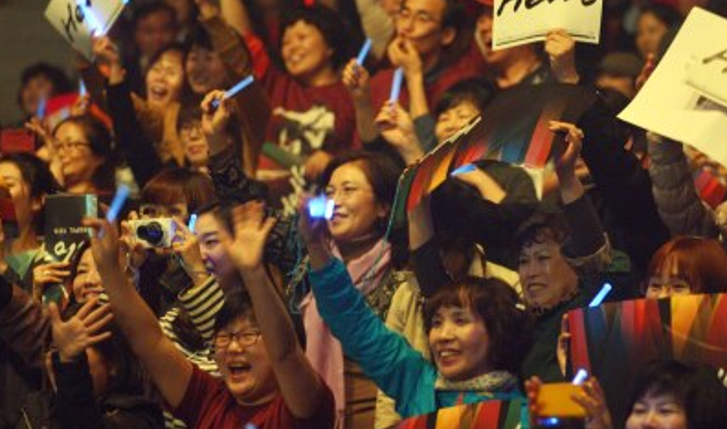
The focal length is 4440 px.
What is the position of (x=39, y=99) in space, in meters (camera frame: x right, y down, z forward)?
(-1.36, -0.48, 18.64)

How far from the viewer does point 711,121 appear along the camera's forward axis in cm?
1122

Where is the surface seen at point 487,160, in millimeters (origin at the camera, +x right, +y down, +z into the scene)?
(340, -148, 12162)

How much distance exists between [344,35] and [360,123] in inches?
60.8

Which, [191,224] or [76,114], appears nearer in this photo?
[191,224]

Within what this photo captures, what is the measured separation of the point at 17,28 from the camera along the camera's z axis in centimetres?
2209

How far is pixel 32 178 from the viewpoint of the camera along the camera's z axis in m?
14.4

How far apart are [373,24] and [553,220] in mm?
4918

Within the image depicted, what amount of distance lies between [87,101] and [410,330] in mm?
4771

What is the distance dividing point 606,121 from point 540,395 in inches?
95.7

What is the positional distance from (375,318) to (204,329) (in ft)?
2.53

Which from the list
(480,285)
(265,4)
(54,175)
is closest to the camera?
(480,285)

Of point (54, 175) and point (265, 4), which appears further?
point (265, 4)

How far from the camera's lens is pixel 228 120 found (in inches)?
533

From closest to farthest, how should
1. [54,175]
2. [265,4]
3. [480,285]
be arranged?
[480,285], [54,175], [265,4]

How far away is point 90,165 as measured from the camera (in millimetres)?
15145

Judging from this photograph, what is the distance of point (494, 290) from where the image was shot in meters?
10.9

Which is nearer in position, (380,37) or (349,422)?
(349,422)

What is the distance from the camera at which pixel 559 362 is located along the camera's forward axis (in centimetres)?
1098

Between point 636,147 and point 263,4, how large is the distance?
19.2 feet

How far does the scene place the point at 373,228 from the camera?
487 inches

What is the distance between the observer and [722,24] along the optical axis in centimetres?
1137

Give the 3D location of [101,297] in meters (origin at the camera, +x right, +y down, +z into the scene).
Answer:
(-0.68, 0.22, 11.57)
